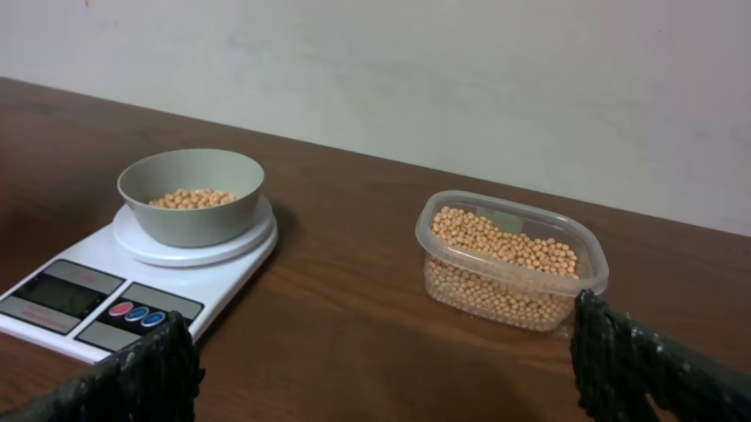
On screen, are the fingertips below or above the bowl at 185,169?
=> The fingertips appear below the bowl at 185,169 in the picture.
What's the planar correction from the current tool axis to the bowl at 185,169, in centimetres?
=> It's 18.7cm left and 4.9cm down in the gripper's frame.
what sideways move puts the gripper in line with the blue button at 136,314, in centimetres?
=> Looks like 17.5cm left.
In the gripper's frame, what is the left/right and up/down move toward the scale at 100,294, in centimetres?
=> You'd move 21.0cm left and 10.9cm down.
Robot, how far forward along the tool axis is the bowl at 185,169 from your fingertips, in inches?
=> It's 11.3in.
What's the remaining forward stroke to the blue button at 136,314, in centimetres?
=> That'd be 14.8cm.
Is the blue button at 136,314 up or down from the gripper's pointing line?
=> You'd move down.
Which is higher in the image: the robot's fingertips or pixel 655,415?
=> The robot's fingertips are higher in the image.
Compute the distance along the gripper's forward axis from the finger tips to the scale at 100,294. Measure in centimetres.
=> 16.3cm along the approach axis.
